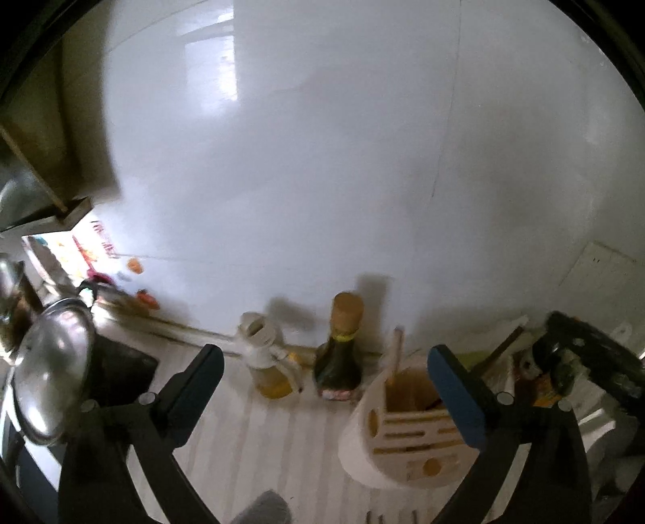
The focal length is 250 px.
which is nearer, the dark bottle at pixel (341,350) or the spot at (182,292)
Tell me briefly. the dark bottle at pixel (341,350)
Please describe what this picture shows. The picture shows a kitchen counter against a glossy pale wall, with bottles, a utensil holder and a shiny metal lid or pan, and black gripper jaws in the foreground.
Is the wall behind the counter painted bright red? No, the wall is a pale greyish white.
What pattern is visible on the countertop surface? Stripes
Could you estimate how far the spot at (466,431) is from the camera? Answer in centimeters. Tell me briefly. Looks like 6.3 cm.
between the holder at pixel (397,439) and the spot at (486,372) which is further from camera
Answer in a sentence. My answer is the spot at (486,372).
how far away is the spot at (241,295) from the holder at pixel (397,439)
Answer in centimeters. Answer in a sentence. It comes to 25.7 cm.
